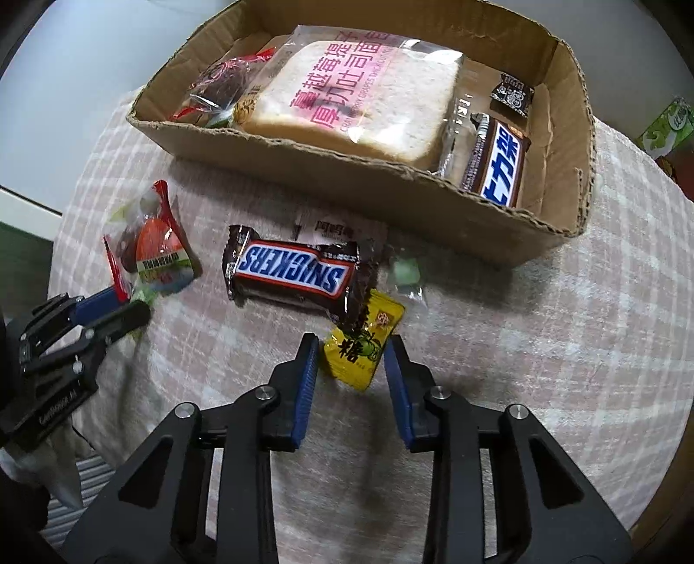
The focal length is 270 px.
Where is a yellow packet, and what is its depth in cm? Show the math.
Pixel: (352, 357)
Edges: (339, 379), (381, 293)
Size in the image = √((381 - 339)² + (379 - 293)²) = 96 px
Actual size ≈ 4.6 cm
Depth = focal length · actual size / size in the image = 270 · 4.6 / 96 = 12.9 cm
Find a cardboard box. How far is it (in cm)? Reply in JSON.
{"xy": [398, 195], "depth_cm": 8.8}
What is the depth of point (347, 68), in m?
0.106
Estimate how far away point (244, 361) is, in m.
0.132
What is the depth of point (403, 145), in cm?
10.1
